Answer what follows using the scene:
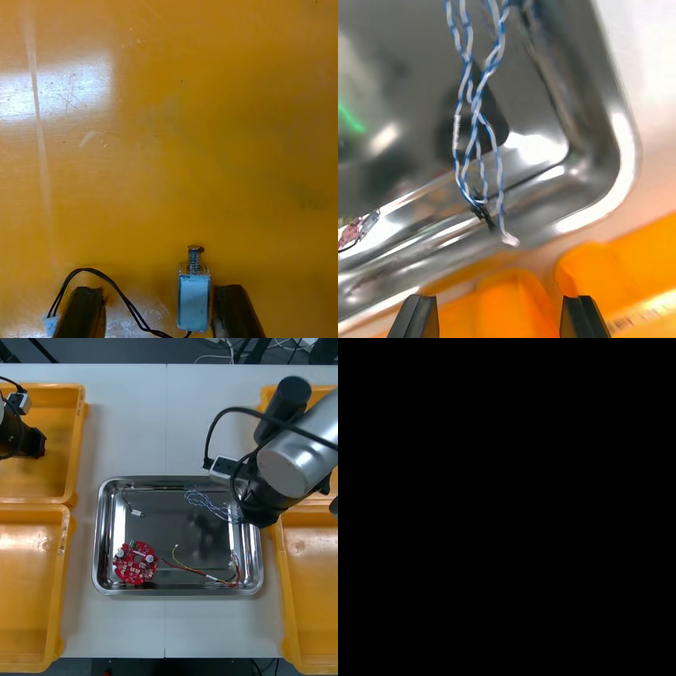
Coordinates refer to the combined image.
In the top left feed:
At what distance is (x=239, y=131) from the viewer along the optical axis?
0.328 feet

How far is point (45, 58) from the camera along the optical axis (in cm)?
9.5

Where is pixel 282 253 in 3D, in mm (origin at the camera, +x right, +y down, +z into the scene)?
(44, 33, 108)

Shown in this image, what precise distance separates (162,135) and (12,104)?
0.056m

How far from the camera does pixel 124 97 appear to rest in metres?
0.098

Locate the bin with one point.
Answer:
(183,87)

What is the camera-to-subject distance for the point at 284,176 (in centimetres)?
10.3

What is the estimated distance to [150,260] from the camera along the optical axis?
107 mm

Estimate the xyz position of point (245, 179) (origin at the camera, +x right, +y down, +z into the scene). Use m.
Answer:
(0.028, 0.004, 0.103)

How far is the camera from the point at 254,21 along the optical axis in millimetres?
94

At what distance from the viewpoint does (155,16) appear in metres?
0.094

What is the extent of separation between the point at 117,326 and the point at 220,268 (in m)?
0.048

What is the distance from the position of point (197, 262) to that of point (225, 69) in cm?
7.1

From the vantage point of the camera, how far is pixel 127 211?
10.4 cm

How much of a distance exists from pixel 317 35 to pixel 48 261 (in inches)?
5.08
